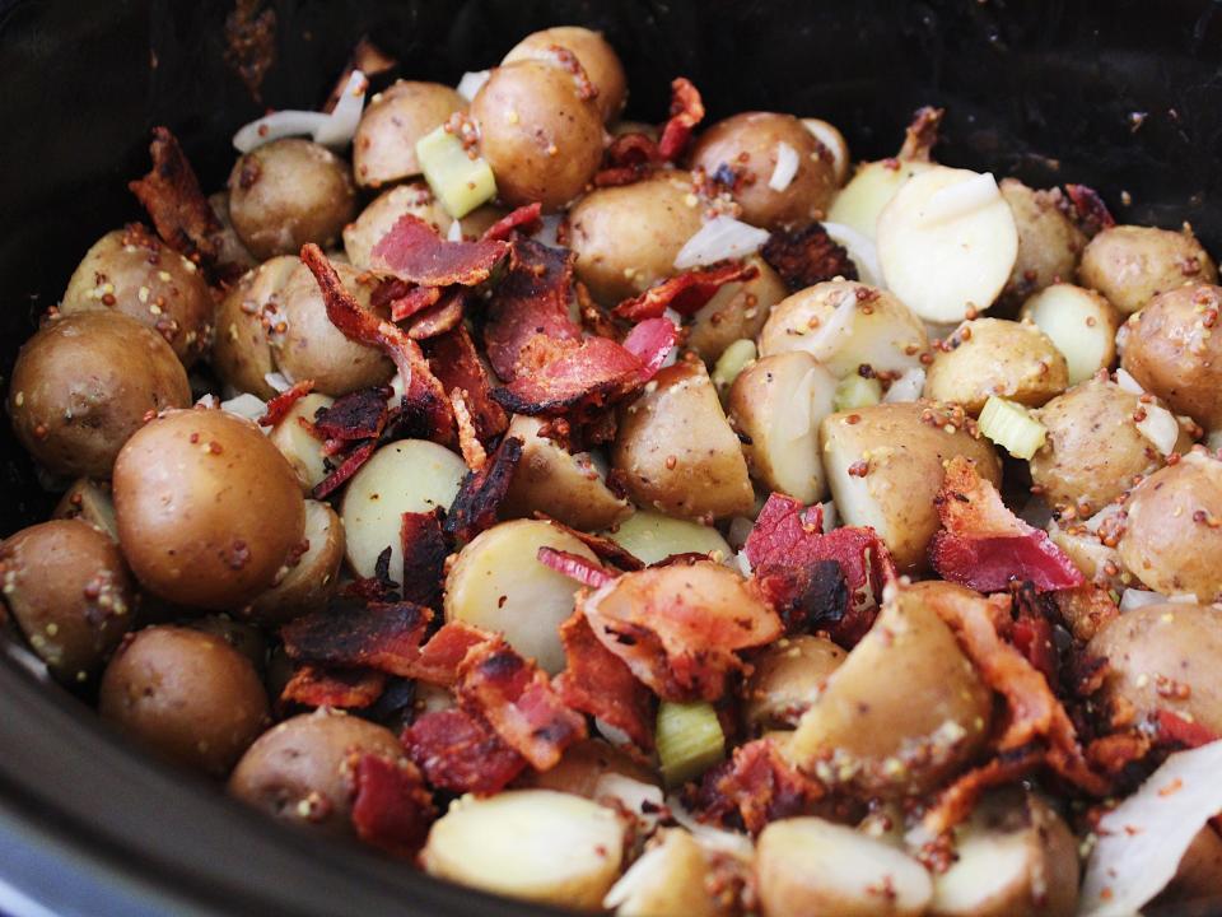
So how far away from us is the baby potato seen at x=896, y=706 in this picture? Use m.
around 0.342 m
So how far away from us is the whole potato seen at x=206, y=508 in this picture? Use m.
around 0.374 m
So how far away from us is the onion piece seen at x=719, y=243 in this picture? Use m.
around 0.458 m
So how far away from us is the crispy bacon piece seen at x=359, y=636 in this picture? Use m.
around 0.387 m
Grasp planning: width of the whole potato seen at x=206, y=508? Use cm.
around 4.0 cm
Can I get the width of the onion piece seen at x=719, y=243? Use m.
around 0.010 m
